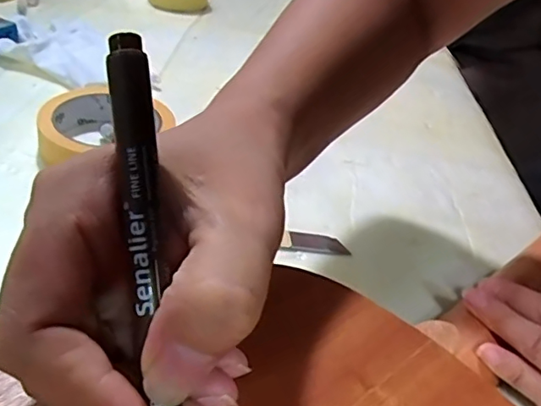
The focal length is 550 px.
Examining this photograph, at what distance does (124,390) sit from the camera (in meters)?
0.121

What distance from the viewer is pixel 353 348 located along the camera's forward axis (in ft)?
0.670

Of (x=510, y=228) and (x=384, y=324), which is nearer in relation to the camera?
(x=384, y=324)

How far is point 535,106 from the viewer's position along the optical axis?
110.5 centimetres

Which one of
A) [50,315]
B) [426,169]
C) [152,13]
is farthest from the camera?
[152,13]

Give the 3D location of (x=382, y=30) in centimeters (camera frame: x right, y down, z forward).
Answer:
(5.4, -8.5, 27.5)

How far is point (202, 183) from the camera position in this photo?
0.468ft

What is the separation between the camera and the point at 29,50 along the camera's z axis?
488 millimetres

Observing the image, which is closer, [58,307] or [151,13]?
[58,307]

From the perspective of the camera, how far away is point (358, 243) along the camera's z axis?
0.367 metres

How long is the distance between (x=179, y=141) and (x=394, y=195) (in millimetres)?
298

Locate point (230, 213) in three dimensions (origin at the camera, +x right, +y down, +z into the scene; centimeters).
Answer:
(-1.0, 0.3, 13.5)

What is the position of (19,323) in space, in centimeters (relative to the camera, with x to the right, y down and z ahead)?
(-5.5, 2.7, 11.5)

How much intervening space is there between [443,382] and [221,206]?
0.378 feet

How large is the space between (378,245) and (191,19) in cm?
45.7

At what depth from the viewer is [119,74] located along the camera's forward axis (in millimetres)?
135

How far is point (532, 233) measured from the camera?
40.8 cm

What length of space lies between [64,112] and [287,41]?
9.09 inches

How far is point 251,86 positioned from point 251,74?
0.016 m

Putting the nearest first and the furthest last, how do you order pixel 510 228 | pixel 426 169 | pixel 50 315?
1. pixel 50 315
2. pixel 510 228
3. pixel 426 169

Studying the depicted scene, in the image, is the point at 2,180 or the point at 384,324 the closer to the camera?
the point at 384,324

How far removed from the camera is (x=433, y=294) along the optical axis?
34.0 centimetres

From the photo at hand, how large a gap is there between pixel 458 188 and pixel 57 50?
381mm
